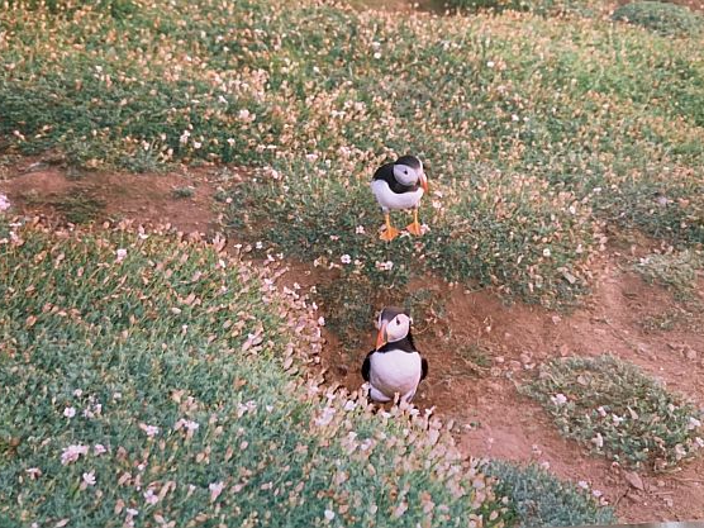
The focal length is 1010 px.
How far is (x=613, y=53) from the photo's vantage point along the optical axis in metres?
4.88

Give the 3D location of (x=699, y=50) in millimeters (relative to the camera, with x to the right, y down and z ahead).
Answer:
(1682, -1035, 4919)

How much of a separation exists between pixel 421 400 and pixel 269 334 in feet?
1.87

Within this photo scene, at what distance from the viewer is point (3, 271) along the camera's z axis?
323 centimetres

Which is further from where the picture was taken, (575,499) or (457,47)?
(457,47)

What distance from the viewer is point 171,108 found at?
4038 millimetres

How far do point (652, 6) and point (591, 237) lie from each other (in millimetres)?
1457

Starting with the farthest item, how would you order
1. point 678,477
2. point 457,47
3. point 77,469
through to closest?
1. point 457,47
2. point 678,477
3. point 77,469

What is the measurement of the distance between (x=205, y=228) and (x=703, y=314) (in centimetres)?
197

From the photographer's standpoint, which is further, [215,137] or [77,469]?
[215,137]

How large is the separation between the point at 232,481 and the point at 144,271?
851mm

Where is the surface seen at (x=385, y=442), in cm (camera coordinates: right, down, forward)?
(10, 56, 316)

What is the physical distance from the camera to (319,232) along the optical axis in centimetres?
385

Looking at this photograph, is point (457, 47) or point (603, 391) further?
point (457, 47)

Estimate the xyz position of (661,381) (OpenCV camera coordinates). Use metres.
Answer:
(1.13, 0.43, 3.72)

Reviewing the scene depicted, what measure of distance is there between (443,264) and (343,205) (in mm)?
448

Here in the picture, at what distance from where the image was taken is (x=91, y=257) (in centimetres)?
340

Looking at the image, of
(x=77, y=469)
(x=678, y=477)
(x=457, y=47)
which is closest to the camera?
(x=77, y=469)

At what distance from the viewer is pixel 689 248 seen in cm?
421

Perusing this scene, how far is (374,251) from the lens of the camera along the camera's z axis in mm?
3823

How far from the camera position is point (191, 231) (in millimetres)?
3709

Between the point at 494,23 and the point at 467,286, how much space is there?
1.64 meters

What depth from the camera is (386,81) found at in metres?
4.48
